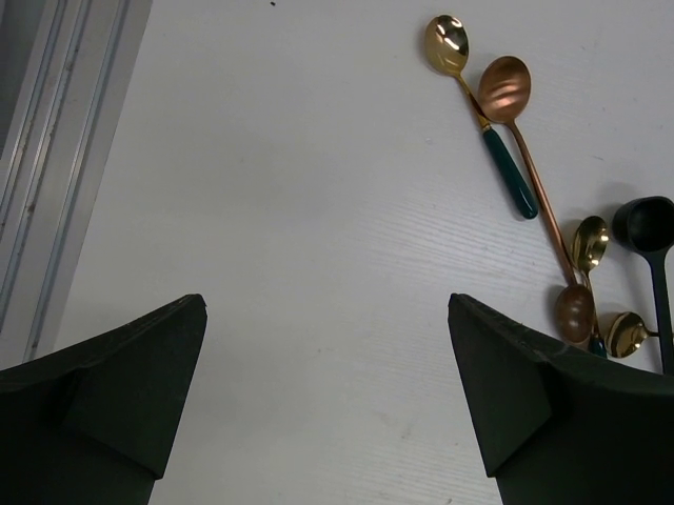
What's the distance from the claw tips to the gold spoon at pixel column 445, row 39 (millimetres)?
roughly 280 mm

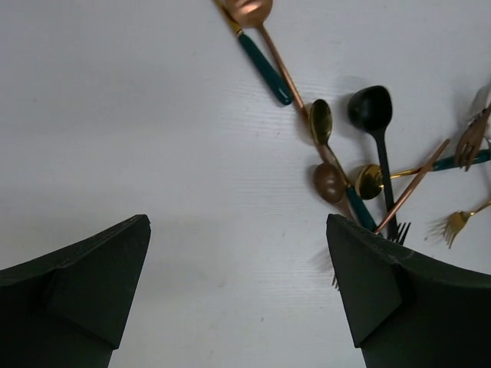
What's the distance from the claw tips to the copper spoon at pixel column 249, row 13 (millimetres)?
roughly 227 mm

